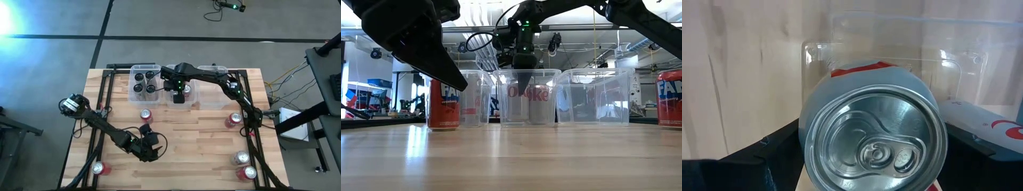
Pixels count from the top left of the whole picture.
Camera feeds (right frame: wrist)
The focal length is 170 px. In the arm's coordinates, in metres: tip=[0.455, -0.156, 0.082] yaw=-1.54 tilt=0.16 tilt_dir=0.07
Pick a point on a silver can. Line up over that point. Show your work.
Silver can: at (872, 139)
Where the gripper would land: (867, 124)
Error right in the picture ~ -0.001 m
Error up in the picture ~ 0.005 m (measured in the arm's xy plane; from this camera angle, the point appears below the landing spot)
Picture right, in the arm's axes = (cos(yaw), sin(yaw)) = (cos(-1.54), sin(-1.54)) = (0.031, -1.000)
Picture up, in the arm's axes = (-sin(yaw), cos(yaw)) = (1.000, 0.031)
Move = error right * picture right + error up * picture up = -0.001 * (0.031, -1.000) + 0.005 * (1.000, 0.031) = (0.005, 0.001) m
Target = tip + move = (0.455, -0.156) + (0.005, 0.001) = (0.460, -0.155) m
Length of the move = sqrt(0.005**2 + 0.001**2) = 0.005 m
Lined up before moving (within 0.02 m)? 0.005 < 0.02, so yes
